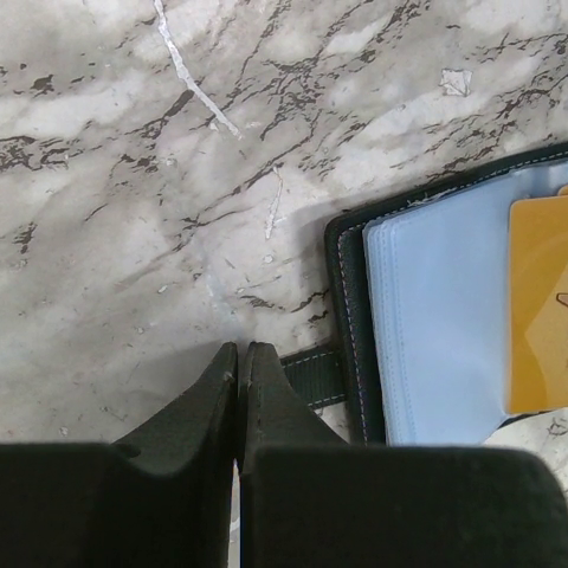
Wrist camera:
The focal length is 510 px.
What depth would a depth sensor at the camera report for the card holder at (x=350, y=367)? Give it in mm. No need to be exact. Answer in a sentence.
Its depth is about 159 mm.

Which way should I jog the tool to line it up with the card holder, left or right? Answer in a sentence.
For the card holder, it's right.

